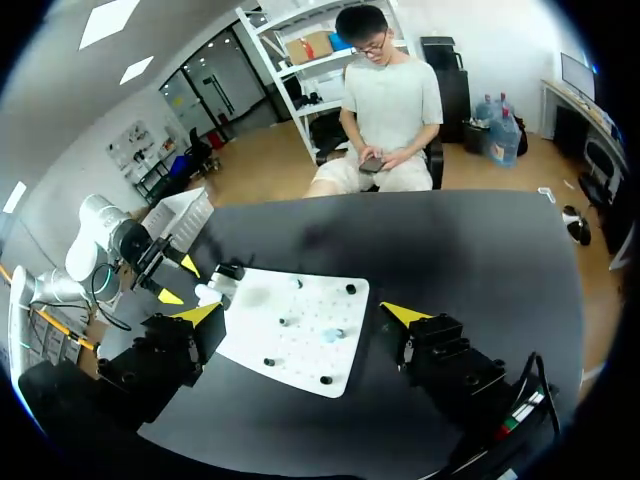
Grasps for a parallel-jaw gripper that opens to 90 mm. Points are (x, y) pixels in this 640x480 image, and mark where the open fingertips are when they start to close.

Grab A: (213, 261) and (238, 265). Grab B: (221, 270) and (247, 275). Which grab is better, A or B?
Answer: B

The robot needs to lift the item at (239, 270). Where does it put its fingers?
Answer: [[227, 284], [238, 264]]

